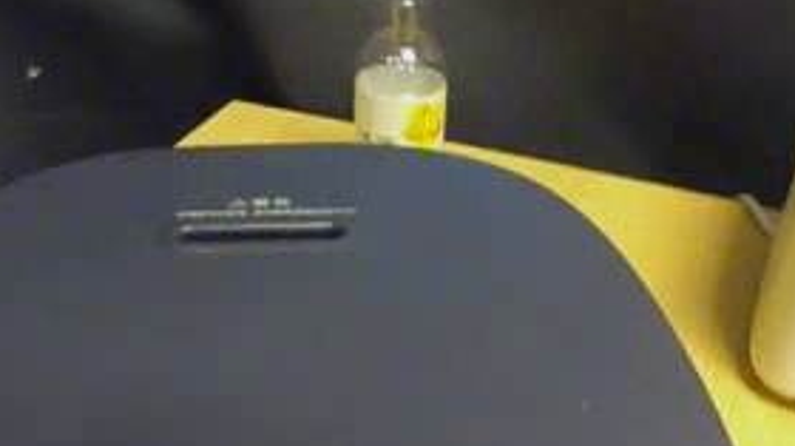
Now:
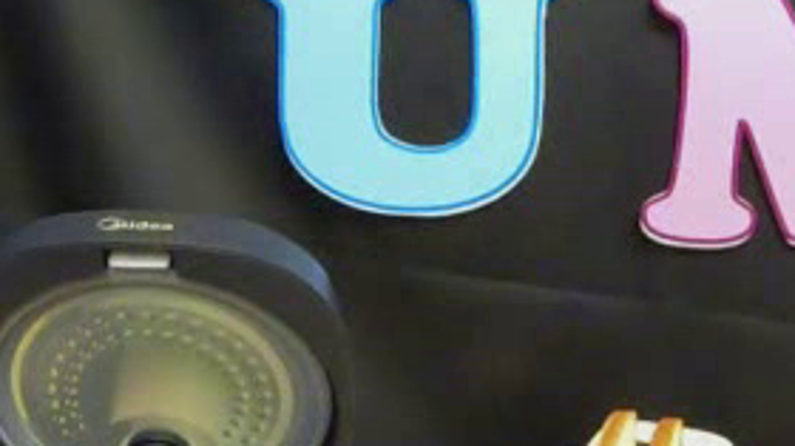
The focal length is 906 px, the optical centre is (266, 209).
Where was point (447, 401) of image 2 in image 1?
[590, 28]
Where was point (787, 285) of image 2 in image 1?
out of view
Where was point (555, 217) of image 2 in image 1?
out of view
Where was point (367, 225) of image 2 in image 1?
out of view
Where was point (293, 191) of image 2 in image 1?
out of view
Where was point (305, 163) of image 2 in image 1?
out of view
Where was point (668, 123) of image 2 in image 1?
out of view
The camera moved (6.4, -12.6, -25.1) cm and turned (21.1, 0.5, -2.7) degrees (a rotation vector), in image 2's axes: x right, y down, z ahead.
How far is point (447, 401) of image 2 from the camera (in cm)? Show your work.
Match in image 1: (590, 28)
Lens distortion: too large to triangulate
Estimated depth ~ 95.8 cm
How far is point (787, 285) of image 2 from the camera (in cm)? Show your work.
Match in image 1: out of view, so can't triangulate
Estimated depth ~ 79.1 cm
